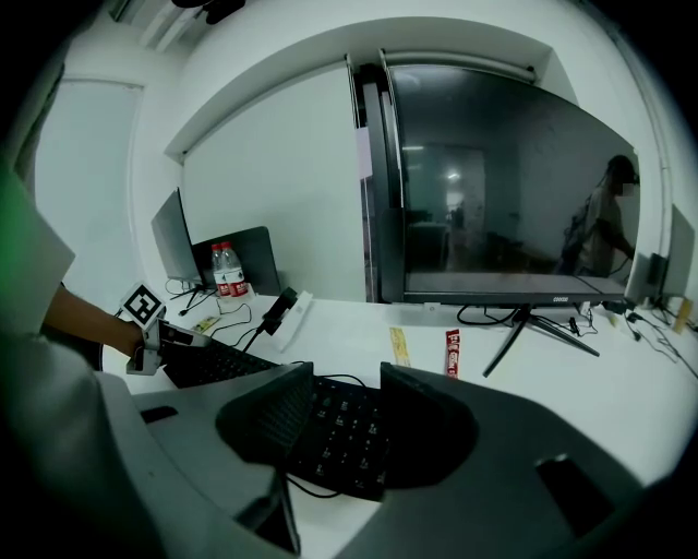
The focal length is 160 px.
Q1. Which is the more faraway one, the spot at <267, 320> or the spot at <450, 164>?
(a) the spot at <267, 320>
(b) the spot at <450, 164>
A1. (a) the spot at <267, 320>

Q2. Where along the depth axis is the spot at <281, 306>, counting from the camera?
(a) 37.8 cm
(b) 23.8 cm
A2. (a) 37.8 cm

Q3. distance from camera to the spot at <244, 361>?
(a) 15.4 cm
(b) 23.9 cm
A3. (b) 23.9 cm

